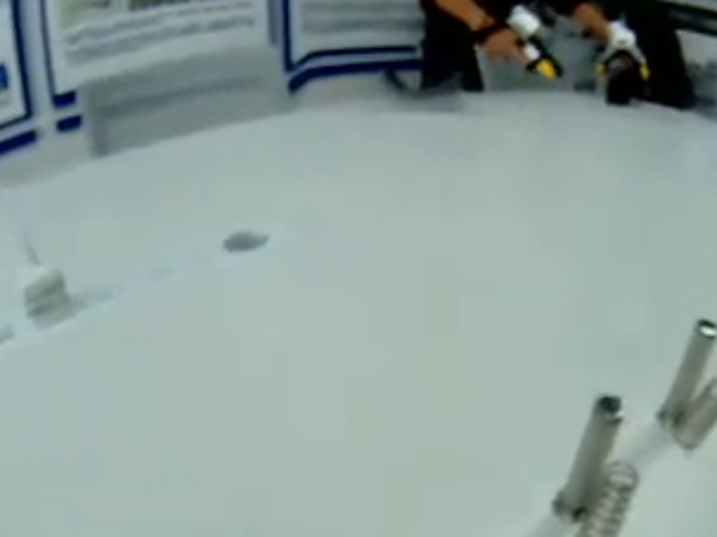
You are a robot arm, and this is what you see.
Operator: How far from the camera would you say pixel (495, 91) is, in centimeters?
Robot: 131.4 centimeters
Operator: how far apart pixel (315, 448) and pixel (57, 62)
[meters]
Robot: 1.976 meters
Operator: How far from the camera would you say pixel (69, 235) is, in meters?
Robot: 0.481 meters
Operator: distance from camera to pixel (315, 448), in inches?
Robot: 8.4 inches
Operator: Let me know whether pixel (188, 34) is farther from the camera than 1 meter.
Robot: yes
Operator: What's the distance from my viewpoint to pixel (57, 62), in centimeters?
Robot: 156.3 centimeters
